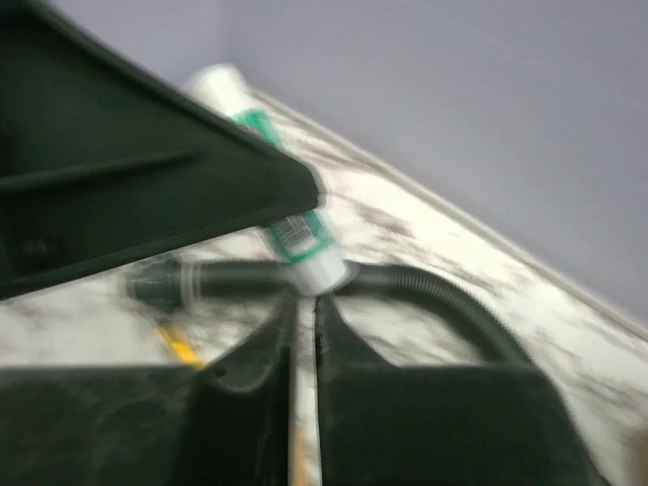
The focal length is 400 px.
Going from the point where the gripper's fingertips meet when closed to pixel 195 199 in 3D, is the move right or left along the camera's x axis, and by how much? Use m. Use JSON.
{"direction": "left", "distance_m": 0.029}

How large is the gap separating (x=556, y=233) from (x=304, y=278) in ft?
1.760

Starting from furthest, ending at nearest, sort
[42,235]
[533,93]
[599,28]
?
1. [533,93]
2. [599,28]
3. [42,235]

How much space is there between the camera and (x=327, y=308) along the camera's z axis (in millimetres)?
121

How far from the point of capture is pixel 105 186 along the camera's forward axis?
0.325 feet

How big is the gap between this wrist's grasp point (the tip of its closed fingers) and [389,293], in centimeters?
34.9

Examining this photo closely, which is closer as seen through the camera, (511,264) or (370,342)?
(370,342)

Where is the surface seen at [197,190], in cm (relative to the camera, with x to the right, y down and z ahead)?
(-3.5, -1.5, 10.6)

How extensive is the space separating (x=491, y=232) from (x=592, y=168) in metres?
0.166

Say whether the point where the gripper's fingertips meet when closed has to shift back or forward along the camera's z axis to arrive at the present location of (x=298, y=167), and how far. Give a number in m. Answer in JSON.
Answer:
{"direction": "back", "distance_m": 0.033}

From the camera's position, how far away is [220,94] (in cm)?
11.8

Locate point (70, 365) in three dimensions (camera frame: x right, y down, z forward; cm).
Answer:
(-27.9, 13.0, 42.7)

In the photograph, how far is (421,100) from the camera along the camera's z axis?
555mm

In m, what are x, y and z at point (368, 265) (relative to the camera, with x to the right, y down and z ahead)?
(0.050, 0.024, 0.490)

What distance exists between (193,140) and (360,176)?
21.63 inches

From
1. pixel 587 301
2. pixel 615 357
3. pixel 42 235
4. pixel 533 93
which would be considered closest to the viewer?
pixel 42 235

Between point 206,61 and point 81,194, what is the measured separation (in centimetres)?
71.6

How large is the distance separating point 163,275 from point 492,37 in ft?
1.498

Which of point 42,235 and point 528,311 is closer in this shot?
point 42,235

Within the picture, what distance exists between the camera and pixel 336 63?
60.5cm

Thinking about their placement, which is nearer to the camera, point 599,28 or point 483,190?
point 599,28

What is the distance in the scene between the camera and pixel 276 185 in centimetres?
11.3

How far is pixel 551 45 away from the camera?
1.377ft

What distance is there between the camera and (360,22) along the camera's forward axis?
540 mm

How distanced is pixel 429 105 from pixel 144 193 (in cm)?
52.3

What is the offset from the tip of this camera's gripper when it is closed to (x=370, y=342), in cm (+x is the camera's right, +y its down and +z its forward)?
(5.8, 9.7, 33.0)

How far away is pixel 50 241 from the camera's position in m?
0.095
